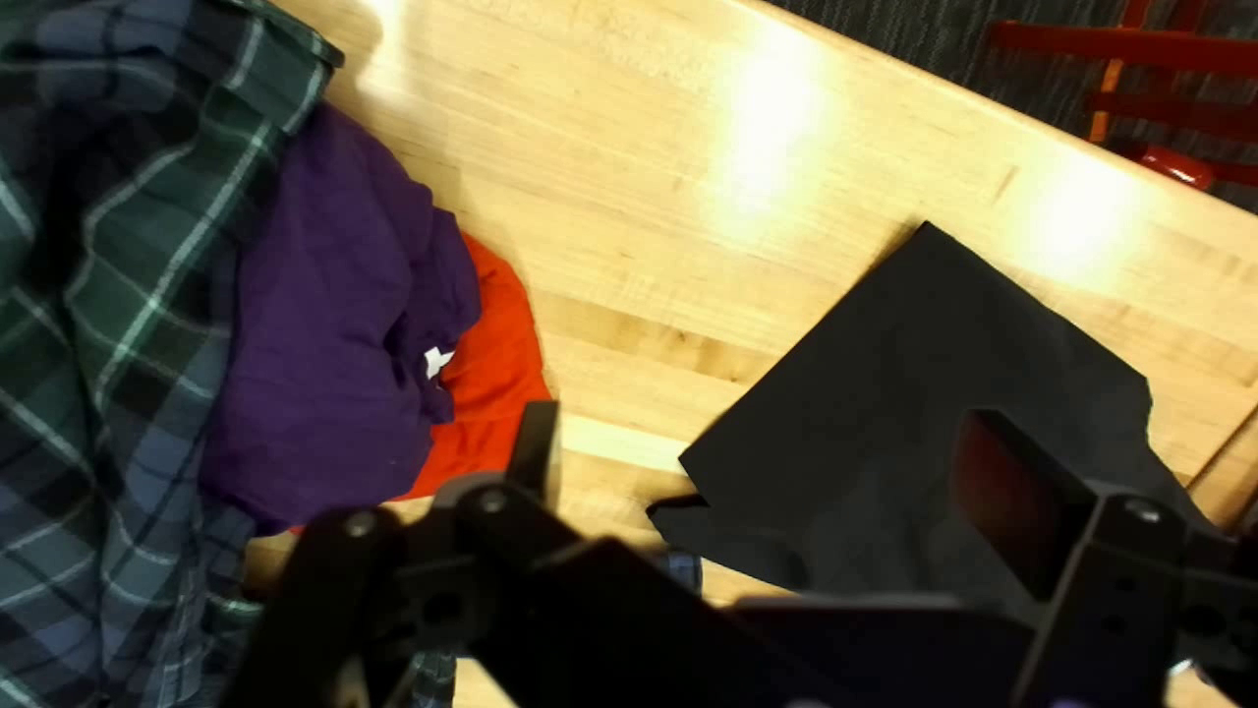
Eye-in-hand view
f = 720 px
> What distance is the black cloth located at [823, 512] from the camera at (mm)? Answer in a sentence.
The depth of the black cloth located at [823, 512] is 492 millimeters.
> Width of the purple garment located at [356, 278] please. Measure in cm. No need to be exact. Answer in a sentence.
The purple garment located at [356, 278] measures 9 centimeters across.
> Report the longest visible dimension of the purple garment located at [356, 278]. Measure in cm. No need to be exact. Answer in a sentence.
At its longest, the purple garment located at [356, 278] measures roughly 20 centimeters.
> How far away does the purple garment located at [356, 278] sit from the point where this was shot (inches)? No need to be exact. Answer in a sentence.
Measured from the camera, the purple garment located at [356, 278] is 12 inches away.
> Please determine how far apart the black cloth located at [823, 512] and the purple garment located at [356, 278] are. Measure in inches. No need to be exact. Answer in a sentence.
The segment joining the black cloth located at [823, 512] and the purple garment located at [356, 278] has a length of 13 inches.
